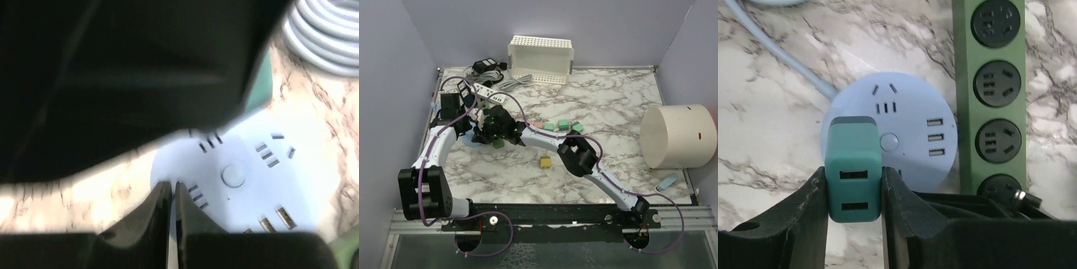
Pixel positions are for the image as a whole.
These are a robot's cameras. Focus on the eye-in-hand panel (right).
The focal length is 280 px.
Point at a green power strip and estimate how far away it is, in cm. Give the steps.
Position in the image: (995, 83)
Endpoints: (957, 87), (1024, 85)
Size in the image = sqrt((1024 - 957)^2 + (87 - 85)^2) = 67 px
True size ≈ 5.0 cm
Distance from the camera = focal length * true size / size in the image = 280 * 5.0 / 67 = 20.9 cm
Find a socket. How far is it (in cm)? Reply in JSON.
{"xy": [906, 131], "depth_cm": 20.4}
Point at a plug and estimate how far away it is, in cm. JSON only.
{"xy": [853, 173], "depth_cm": 12.9}
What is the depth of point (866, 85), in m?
0.188
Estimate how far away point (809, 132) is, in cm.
24.4
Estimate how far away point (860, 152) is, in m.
0.126
